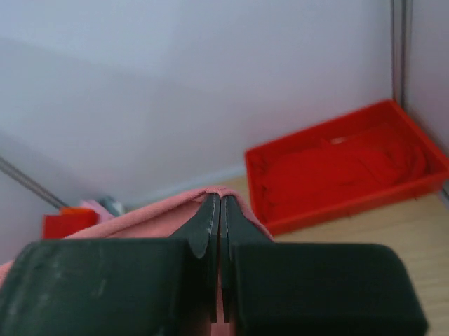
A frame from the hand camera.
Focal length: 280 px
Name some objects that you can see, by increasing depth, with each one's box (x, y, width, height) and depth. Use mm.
red cloth: [260, 126, 167, 95]; 690 mm
red plastic tray: [245, 100, 204, 134]; 730 mm

